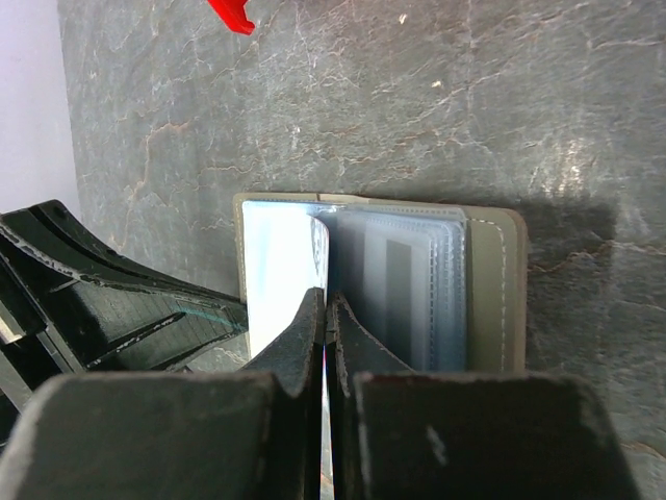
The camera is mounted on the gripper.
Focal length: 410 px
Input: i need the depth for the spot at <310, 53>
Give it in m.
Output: ~0.166 m
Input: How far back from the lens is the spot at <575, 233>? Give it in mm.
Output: ~103 mm
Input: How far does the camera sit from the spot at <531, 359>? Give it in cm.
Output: ~11.6 cm
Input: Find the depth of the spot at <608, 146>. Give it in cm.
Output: ~9.5 cm
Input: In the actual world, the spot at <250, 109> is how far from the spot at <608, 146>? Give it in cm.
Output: ~15.9 cm
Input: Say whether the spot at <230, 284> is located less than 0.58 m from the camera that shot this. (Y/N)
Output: Y
